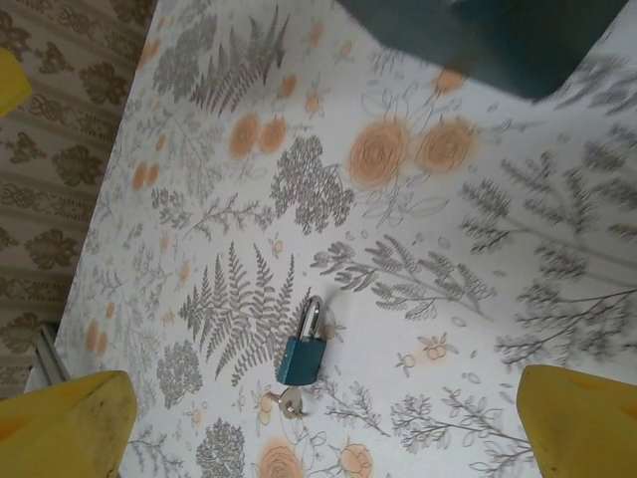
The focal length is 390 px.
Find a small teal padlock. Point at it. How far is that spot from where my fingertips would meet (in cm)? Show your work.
Where the fingertips would meet: pixel (326, 386), depth ≈ 9.3 cm
Small teal padlock: pixel (301, 349), depth ≈ 20.5 cm
Ahead = object depth − fingertip depth = 20.5 − 9.3 = 11.2 cm
Right of the fingertips ≈ -1.2 cm
Down from the fingertips ≈ 2.3 cm
Total distance = √(ahead² + right² + down²) = √(11.2² + (-1.2)² + 2.3²) = 11.5 cm
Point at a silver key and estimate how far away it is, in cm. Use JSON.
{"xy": [290, 401], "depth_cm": 21.1}
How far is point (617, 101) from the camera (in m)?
0.15
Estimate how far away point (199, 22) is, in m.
0.45
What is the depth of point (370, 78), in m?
0.24
